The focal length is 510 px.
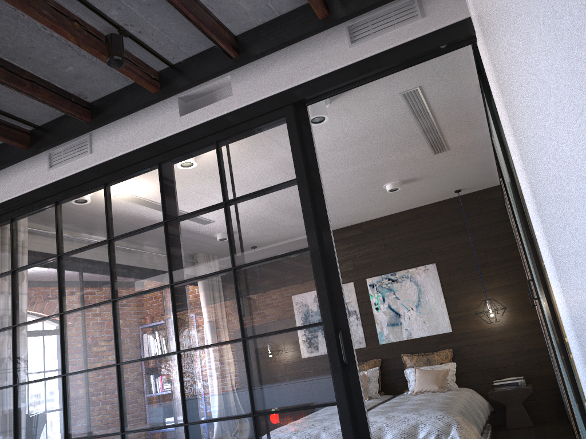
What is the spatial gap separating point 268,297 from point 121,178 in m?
1.29

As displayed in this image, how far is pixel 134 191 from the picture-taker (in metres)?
3.12

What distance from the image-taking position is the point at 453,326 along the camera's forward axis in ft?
20.3

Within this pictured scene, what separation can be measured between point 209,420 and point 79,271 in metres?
1.30

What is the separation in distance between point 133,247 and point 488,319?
4402mm

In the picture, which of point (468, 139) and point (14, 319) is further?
point (468, 139)

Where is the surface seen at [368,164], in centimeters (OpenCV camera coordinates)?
(73, -55, 486)

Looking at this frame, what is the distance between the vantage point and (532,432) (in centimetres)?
505

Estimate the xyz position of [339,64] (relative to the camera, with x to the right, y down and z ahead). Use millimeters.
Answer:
(240, -828, 2648)

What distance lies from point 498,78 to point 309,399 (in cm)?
163

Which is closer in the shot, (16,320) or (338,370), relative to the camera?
(338,370)

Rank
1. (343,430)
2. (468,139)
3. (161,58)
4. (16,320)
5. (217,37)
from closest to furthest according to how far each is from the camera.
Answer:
(343,430) < (217,37) < (161,58) < (16,320) < (468,139)

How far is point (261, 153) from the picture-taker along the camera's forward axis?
2.79 meters

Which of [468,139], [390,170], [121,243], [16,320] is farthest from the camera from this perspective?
[390,170]

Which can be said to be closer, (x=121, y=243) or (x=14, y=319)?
(x=121, y=243)

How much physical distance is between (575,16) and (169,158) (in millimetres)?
2710

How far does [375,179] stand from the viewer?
5.29 meters

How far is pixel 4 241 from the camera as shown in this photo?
139 inches

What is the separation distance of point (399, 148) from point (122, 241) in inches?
103

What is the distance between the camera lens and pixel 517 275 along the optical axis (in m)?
6.00

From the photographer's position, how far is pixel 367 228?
688 centimetres

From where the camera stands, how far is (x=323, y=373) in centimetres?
242

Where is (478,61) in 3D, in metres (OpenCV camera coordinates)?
(1.01, -0.88, 2.77)
